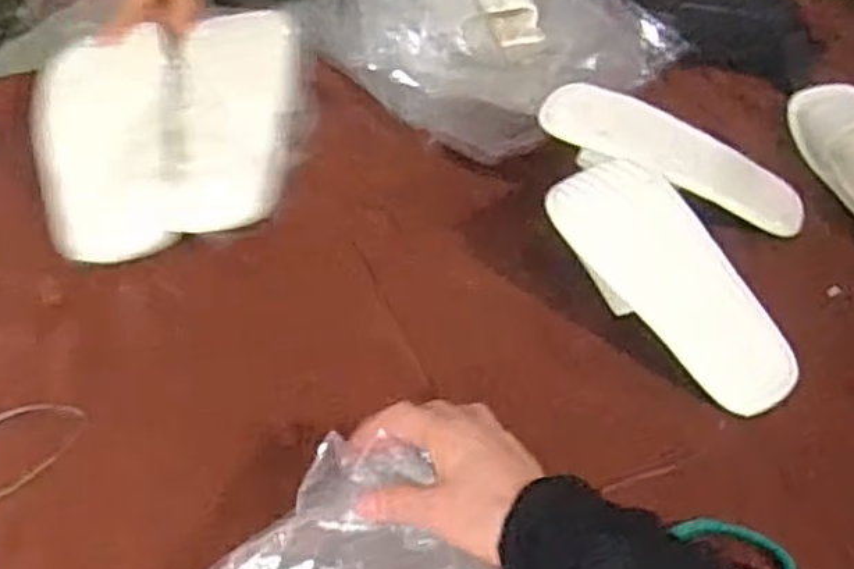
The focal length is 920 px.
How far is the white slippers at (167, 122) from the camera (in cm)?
83.5
